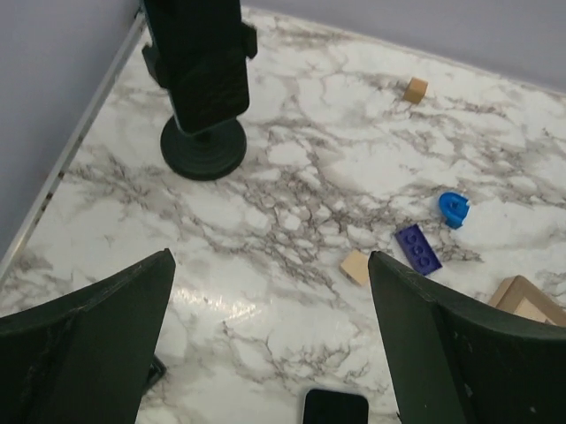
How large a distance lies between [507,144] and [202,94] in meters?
0.471

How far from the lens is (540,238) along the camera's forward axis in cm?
47.2

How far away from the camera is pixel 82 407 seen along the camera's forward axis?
83 millimetres

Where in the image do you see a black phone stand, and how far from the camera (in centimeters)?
(203, 150), 44.5 centimeters

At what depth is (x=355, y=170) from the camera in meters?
0.479

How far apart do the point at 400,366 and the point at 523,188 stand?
0.504m

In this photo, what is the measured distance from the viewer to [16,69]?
14.87 inches

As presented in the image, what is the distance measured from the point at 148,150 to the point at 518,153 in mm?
540

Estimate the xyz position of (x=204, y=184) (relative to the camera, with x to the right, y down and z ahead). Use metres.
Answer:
(-0.104, -0.042, 0.449)

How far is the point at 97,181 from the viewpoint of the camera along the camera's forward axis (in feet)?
1.426

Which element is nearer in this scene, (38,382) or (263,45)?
(38,382)

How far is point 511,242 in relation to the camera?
1.528ft

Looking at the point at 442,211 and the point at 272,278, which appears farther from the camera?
the point at 442,211

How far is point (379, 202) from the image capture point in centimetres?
46.6

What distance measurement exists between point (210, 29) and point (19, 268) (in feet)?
1.124

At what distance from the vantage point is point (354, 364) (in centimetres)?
39.0

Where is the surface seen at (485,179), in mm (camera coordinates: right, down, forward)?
(290, -53, 497)

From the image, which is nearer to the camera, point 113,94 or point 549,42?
point 113,94
